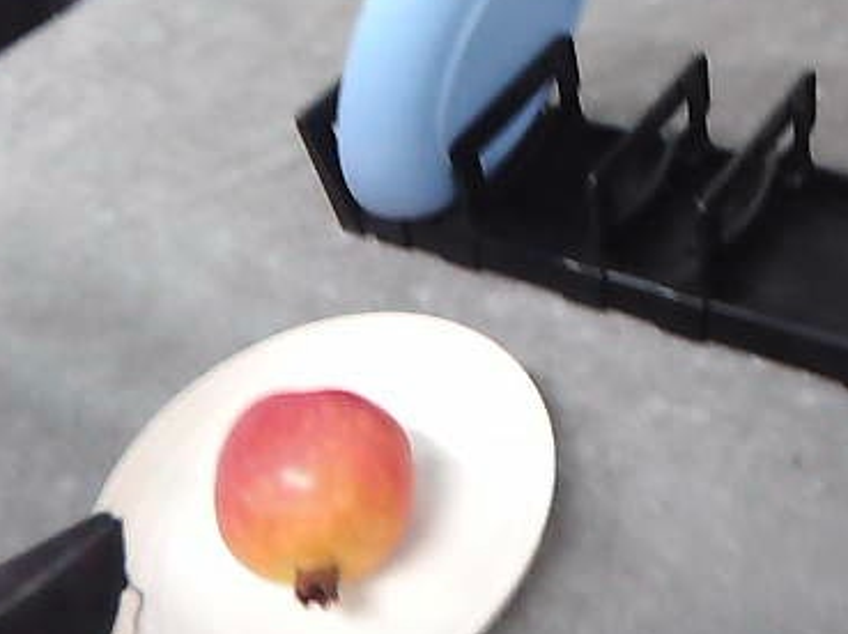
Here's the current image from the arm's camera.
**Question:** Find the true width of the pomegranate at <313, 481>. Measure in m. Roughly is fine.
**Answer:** 0.08

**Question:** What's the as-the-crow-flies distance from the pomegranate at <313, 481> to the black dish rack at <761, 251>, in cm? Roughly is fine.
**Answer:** 24

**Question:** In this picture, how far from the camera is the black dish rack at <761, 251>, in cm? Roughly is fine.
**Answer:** 50

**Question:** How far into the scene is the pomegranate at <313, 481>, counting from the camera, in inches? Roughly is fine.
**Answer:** 15

